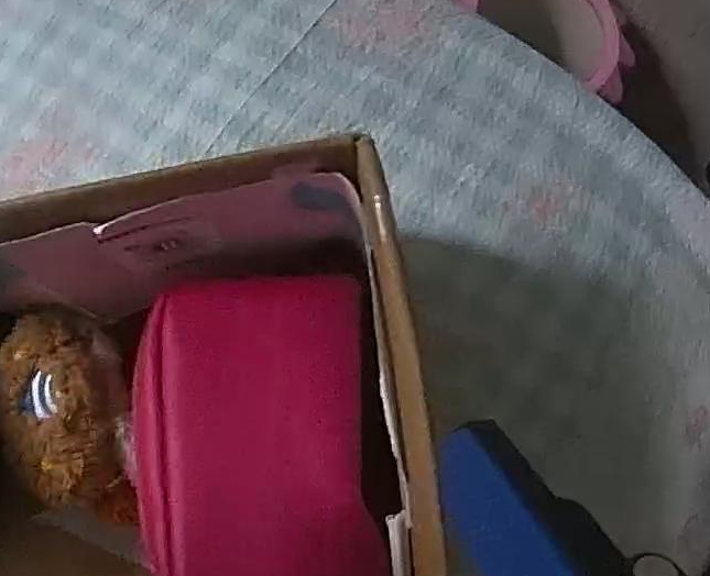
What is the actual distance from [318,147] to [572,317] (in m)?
0.14

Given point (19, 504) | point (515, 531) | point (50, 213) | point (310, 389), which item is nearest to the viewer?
point (515, 531)

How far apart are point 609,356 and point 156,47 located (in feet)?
0.72

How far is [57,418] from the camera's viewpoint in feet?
0.64

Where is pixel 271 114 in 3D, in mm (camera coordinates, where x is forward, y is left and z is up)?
(256, 31, 67)

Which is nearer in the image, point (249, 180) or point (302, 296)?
point (249, 180)

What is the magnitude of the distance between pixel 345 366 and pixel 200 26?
164mm

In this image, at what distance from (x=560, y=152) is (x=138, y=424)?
0.19 m

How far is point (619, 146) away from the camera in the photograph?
26.2cm

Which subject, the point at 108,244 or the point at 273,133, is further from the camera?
the point at 273,133

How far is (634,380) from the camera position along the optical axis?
24.0 centimetres

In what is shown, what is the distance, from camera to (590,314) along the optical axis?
24.4 centimetres

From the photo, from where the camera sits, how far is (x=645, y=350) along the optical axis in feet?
0.80

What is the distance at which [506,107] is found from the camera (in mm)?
261

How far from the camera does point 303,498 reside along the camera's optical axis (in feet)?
0.56

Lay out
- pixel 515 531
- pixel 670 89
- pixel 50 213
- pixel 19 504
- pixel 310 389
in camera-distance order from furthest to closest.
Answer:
pixel 670 89, pixel 19 504, pixel 310 389, pixel 50 213, pixel 515 531

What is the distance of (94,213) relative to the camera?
15.1cm

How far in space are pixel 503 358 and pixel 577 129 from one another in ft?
0.32

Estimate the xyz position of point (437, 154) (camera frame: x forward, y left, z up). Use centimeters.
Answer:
(25.4, -3.3, 4.9)

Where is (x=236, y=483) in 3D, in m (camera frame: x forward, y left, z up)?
(0.168, 0.029, -0.050)

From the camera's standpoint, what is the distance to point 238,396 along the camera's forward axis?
17.6cm

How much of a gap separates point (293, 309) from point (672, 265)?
16.0 cm

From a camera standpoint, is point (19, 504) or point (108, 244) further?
point (19, 504)
